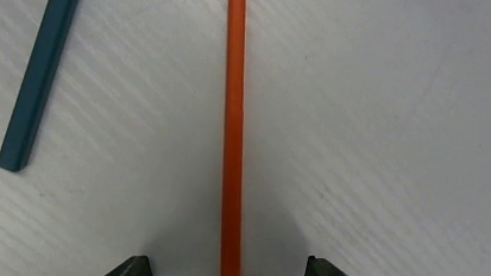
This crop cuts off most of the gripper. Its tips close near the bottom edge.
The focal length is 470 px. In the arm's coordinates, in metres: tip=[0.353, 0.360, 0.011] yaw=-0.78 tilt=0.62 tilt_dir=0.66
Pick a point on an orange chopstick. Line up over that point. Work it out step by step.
Orange chopstick: pixel (232, 156)
Going straight down, the gripper lands at: (225, 265)
Offset right in the image ≈ 0.002 m
Offset up in the image ≈ 0.035 m
Image right, in the arm's axes = (cos(yaw), sin(yaw)) = (cos(-0.78), sin(-0.78)) = (0.711, -0.703)
Image up, in the arm's axes = (-sin(yaw), cos(yaw)) = (0.703, 0.711)
Move = offset right × image right + offset up × image up = 0.002 × (0.711, -0.703) + 0.035 × (0.703, 0.711) = (0.026, 0.023) m
New position = tip + move = (0.353, 0.360) + (0.026, 0.023) = (0.379, 0.383) m
Distance to move = √(0.026² + 0.023²) = 0.035 m
Lined up already (within 0.02 m)? 0.035 ≥ 0.02, so no
